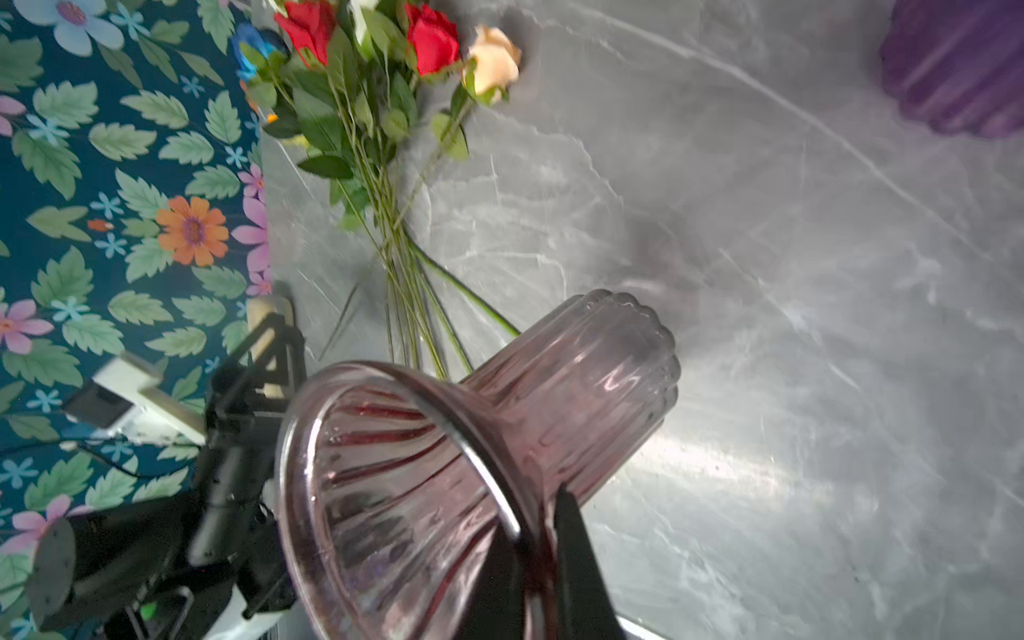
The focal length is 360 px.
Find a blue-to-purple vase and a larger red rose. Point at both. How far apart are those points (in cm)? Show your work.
Blue-to-purple vase: pixel (951, 52), depth ~ 19.3 cm
Larger red rose: pixel (432, 30), depth ~ 34.2 cm
Difference in the image plane ~ 34.3 cm
Depth difference = 34.2 - 19.3 = 14.9 cm
Distance = sqrt(difference in the image plane**2 + depth difference**2) = sqrt(34.3**2 + 14.9**2) = 37.4 cm
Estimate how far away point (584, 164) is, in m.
0.33
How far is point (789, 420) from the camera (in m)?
0.27
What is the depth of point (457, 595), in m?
0.13
